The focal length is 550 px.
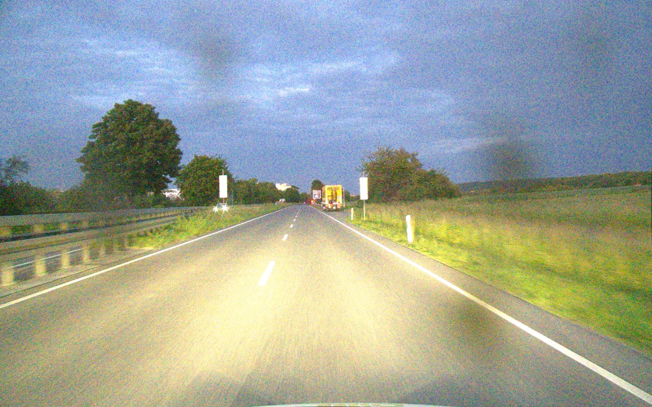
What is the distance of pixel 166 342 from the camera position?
604cm

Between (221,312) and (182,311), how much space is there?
558mm

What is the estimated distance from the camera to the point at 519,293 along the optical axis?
942cm

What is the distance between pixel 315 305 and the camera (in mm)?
8327

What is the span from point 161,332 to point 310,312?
6.98 ft

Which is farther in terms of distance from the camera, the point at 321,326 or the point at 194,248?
the point at 194,248

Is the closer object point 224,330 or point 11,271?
point 224,330

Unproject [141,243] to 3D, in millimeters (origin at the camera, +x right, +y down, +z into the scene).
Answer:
(-6202, 1346, 17887)

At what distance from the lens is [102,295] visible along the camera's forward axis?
9.04 meters

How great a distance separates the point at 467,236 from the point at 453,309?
464 inches

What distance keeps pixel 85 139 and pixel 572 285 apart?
217 feet

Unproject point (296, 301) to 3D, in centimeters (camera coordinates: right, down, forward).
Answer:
(-56, 153, 874)

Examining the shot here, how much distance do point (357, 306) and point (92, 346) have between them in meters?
3.74

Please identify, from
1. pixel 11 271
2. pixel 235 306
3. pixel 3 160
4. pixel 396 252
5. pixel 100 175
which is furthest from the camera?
pixel 100 175

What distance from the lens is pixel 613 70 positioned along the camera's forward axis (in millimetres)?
5578

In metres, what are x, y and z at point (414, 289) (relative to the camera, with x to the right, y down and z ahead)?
(1.48, 1.53, 9.82)

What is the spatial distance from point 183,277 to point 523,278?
22.4ft

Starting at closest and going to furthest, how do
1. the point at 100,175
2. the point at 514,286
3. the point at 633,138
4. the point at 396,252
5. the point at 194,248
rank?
the point at 633,138
the point at 514,286
the point at 396,252
the point at 194,248
the point at 100,175

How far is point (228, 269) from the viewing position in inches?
495

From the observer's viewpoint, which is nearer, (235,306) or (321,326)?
(321,326)

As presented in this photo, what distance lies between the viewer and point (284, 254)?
16130 millimetres

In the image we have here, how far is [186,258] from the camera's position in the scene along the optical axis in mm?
15043

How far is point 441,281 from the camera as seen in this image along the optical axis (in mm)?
10724
